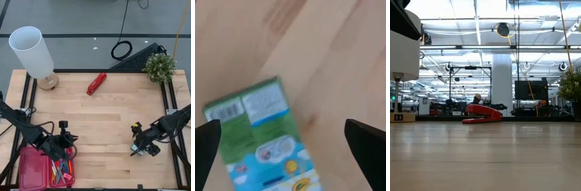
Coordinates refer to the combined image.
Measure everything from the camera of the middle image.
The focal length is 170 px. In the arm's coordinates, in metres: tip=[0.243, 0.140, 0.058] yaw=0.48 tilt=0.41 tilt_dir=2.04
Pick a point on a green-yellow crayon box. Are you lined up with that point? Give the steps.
Green-yellow crayon box: pixel (256, 132)
Where the gripper would land: (277, 120)
Gap right in the picture: about -0.018 m
Gap up in the picture: about -0.010 m
Picture right, in the arm's axes = (cos(yaw), sin(yaw)) = (cos(0.48), sin(0.48)) = (0.887, 0.462)
Picture up, in the arm's axes = (-sin(yaw), cos(yaw)) = (-0.462, 0.887)
Move = gap right * picture right + gap up * picture up = -0.018 * (0.887, 0.462) + (-0.010) * (-0.462, 0.887) = (-0.011, -0.017) m
Target = tip + move = (0.243, 0.140) + (-0.011, -0.017) = (0.232, 0.123) m
Distance to move = sqrt((-0.011)^2 + (-0.017)^2) = 0.02025 m
Lined up (within 0.02 m)? 0.02025 >= 0.02, so no
